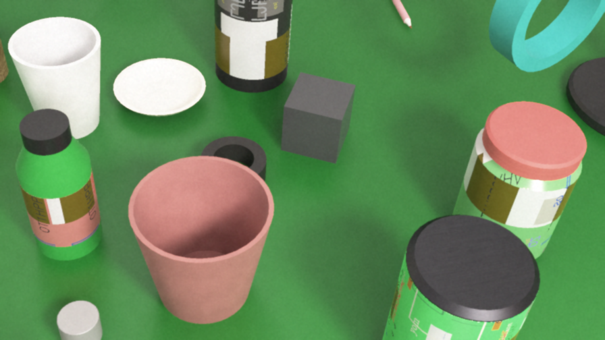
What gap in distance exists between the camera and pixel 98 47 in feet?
1.88

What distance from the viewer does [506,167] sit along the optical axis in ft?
1.61

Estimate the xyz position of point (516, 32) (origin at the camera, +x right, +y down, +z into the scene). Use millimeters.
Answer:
(147, -95, 513)

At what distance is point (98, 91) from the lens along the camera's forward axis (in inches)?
23.74

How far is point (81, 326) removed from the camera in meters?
0.47

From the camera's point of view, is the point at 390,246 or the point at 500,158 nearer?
the point at 500,158

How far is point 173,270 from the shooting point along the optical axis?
44.2 cm

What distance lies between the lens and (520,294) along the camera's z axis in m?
0.40

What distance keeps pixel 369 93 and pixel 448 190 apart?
5.19 inches

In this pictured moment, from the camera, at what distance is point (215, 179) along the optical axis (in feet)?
1.64

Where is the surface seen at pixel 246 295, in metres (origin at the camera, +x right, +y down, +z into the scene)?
(-0.038, 0.084, 0.501)

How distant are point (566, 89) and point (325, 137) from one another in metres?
0.26

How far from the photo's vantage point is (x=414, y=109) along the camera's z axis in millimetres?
673

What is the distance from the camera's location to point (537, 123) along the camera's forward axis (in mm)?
508

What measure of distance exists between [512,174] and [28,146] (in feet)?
1.02

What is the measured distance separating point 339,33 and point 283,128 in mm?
186

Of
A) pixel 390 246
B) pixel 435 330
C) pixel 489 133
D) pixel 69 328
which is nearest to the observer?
pixel 435 330

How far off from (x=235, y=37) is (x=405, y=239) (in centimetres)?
22.4

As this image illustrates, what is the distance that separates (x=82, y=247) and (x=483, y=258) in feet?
0.91

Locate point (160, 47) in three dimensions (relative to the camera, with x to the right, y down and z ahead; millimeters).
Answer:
(-135, -117, 712)

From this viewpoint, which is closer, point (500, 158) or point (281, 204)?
point (500, 158)

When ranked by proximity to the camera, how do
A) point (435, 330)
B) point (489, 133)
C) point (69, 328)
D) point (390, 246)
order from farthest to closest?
1. point (390, 246)
2. point (489, 133)
3. point (69, 328)
4. point (435, 330)

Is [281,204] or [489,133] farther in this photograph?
[281,204]
